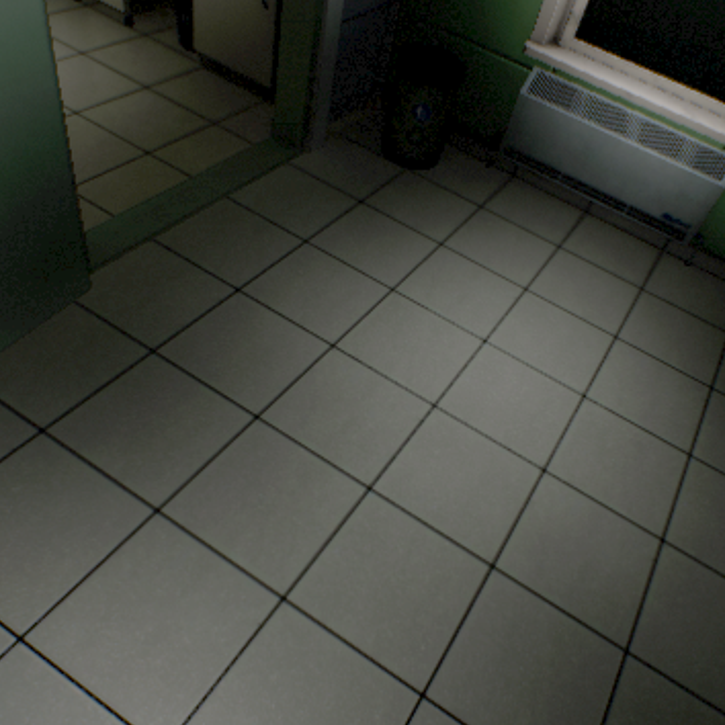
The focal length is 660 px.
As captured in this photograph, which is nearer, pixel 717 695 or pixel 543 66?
pixel 717 695

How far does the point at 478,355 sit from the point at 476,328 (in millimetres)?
173

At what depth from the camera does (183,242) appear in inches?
121

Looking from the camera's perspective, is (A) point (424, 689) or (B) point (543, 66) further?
(B) point (543, 66)

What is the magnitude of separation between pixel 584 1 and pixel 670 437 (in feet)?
7.62

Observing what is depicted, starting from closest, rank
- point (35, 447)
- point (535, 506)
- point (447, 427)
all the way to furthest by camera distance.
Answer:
1. point (35, 447)
2. point (535, 506)
3. point (447, 427)

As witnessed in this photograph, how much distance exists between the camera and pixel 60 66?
156 inches

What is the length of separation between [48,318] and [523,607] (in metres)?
2.02

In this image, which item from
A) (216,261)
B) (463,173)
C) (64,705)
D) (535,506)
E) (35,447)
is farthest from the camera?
(463,173)

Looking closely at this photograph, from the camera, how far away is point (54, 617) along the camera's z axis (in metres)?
1.86

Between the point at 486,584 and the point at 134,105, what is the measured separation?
127 inches

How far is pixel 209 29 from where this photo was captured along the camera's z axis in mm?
4020

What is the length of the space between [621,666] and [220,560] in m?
1.32

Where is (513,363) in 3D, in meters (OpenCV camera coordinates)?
(0.68, 0.01, 2.89)

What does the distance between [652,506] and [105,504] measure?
198 centimetres

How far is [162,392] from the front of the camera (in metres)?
2.46

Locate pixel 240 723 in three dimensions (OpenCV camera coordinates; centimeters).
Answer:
(-32, 97, 174)

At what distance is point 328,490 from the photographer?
2283mm

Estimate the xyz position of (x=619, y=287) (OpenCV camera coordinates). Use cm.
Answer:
(139, -39, 345)

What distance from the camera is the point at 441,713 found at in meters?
1.83

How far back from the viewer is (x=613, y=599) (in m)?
2.17

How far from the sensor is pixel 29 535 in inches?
79.1

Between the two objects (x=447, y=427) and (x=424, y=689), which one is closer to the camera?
(x=424, y=689)
